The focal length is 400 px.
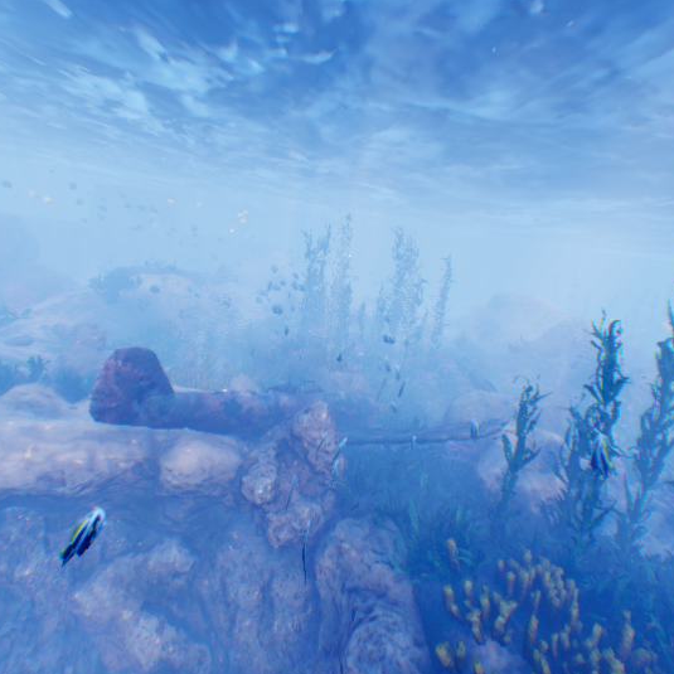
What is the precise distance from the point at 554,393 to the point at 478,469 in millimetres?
7340

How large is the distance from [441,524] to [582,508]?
9.51 ft

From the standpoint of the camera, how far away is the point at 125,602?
1050 centimetres

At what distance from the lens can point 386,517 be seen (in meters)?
10.4

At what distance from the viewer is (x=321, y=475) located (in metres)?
11.4

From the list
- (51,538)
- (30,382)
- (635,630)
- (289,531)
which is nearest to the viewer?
(635,630)

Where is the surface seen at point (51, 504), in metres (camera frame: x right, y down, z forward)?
(-7.73, 4.49, 10.94)

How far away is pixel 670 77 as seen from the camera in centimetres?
1138

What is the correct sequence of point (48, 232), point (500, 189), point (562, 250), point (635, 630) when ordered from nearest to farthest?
point (635, 630)
point (500, 189)
point (48, 232)
point (562, 250)

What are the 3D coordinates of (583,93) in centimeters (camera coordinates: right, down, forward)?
(807, -799, 1301)

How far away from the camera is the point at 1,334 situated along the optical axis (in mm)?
19230

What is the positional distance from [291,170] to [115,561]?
29291mm

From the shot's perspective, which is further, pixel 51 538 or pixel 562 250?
pixel 562 250

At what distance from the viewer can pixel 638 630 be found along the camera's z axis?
24.4ft

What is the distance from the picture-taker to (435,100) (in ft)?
49.2

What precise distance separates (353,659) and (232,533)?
521 cm

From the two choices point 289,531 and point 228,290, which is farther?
point 228,290

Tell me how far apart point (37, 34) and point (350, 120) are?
12.4 meters

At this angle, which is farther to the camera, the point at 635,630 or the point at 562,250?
the point at 562,250

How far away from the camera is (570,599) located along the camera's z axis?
7337mm

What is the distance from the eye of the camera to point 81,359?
1591cm

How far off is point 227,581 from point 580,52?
16727 mm

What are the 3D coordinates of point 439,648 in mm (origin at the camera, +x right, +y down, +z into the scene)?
(1546, 4725, 6416)
